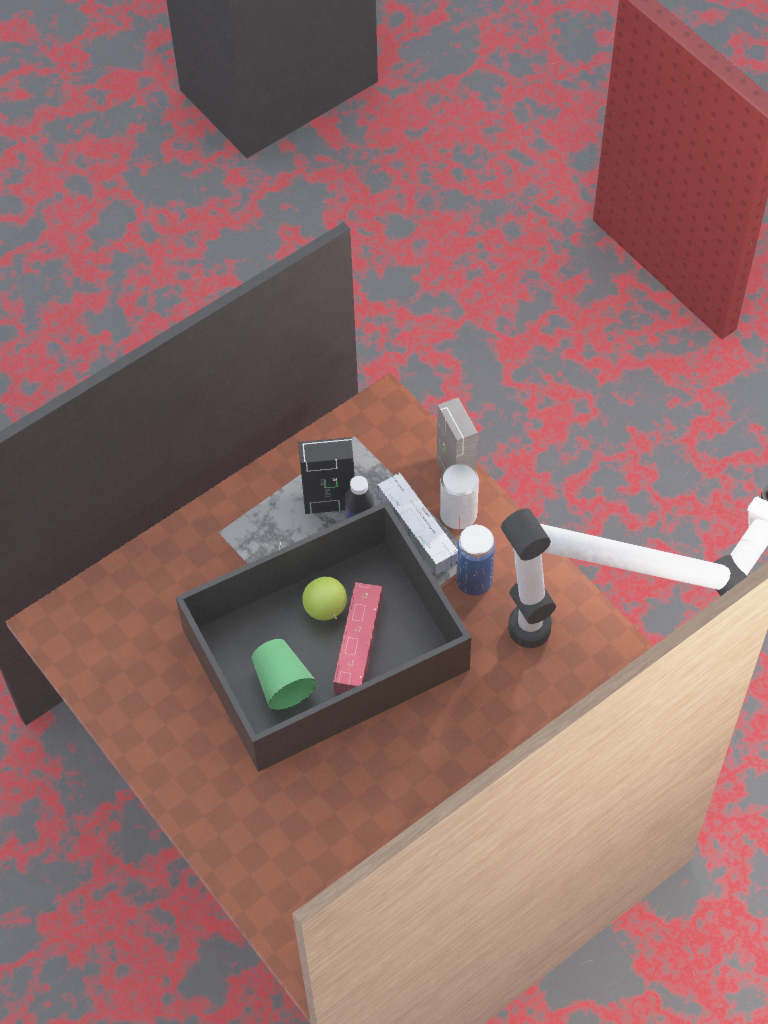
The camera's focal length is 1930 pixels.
<question>From the camera, how far is the point at (408, 626)? Measure in feet.</question>
<answer>~10.9 feet</answer>
<question>Checking: how far is the point at (136, 339) from the can at (459, 496)? Measure in feet.</question>
<answer>~4.5 feet</answer>
<question>Is the box at (418, 523) more distant from the camera than 22 feet? Reply YES or NO.</question>
<answer>NO</answer>
<question>Distance of the box at (418, 523) relative to the point at (408, 626)? Measure in feet.</question>
<answer>~0.6 feet</answer>
<question>How far apart are the point at (755, 509) and the point at (223, 698) in real space, point to point? Measure in feet.</question>
<answer>~3.2 feet</answer>
<question>Find the real distance, not the image one, between the point at (236, 130) and the point at (115, 330). Measure in feet.</question>
<answer>~2.0 feet</answer>
<question>checking depth order, the can at (459, 496) or the point at (472, 138) nearer the camera?</question>
<answer>the can at (459, 496)</answer>
<question>Find the distance between the point at (236, 130) and the camera. Measure in feet.</question>
<answer>~15.3 feet</answer>
